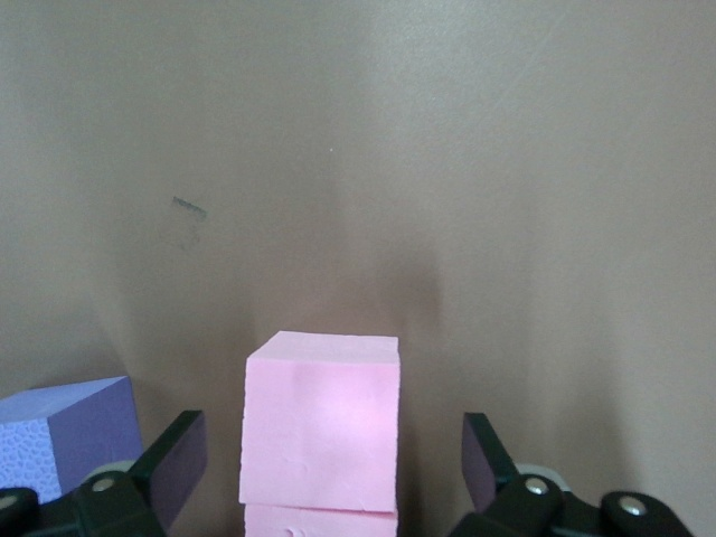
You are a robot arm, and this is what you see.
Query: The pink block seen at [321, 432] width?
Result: 6.0 cm
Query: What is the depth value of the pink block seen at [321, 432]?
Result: 16.9 cm
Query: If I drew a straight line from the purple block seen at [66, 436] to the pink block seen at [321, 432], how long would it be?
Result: 11.0 cm
